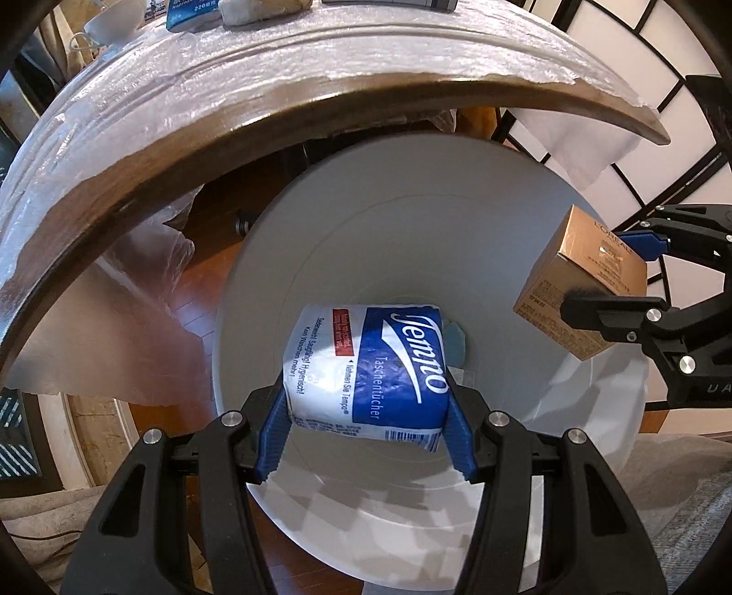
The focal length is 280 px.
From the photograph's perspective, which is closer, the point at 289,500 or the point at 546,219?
the point at 289,500

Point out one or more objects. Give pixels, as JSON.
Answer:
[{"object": "white round bin", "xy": [411, 219]}, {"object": "white cup", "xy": [114, 20]}]

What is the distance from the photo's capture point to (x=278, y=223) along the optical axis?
0.438ft

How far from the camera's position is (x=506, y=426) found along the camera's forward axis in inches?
2.69

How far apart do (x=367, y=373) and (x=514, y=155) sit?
0.156m

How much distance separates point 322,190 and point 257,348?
3.44 inches

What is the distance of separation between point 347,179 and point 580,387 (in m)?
0.224

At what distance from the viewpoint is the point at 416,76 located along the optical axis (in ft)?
0.217

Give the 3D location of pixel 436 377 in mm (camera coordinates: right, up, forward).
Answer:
(24, -26, 90)

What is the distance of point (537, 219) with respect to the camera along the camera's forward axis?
15.9 centimetres

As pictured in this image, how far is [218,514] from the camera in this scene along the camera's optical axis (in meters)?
0.040

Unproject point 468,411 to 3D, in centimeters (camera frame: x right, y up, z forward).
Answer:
(3.3, -3.5, 7.9)

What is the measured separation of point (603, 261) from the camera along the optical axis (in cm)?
8.2

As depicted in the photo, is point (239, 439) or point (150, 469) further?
point (239, 439)

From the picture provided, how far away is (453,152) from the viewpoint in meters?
0.143

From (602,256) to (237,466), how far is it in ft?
0.473

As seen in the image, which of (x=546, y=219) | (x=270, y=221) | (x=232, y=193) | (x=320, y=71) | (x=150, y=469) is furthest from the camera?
(x=232, y=193)

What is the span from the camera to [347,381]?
0.089m
